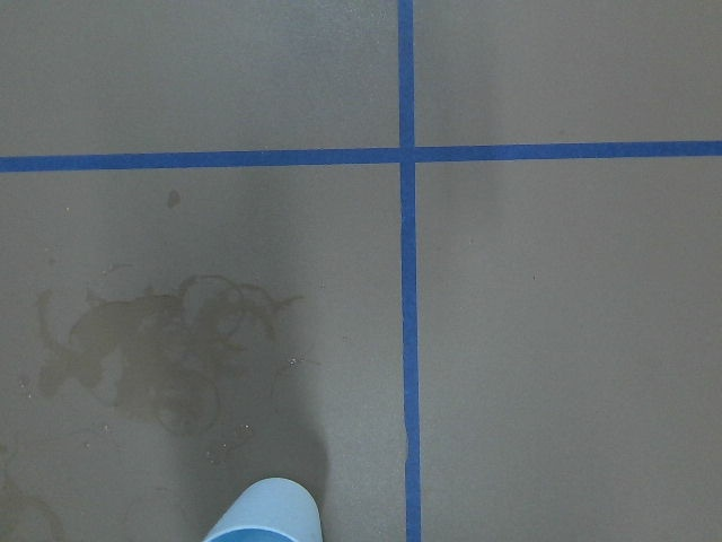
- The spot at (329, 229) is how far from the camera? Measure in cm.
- It's about 34.5 centimetres away.
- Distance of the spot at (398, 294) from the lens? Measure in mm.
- It's about 347 millimetres away.
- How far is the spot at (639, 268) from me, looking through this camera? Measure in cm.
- The depth is 34.7 centimetres.
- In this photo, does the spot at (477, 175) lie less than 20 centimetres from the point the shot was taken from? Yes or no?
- no
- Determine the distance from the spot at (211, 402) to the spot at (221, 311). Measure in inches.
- It comes to 2.4 inches.
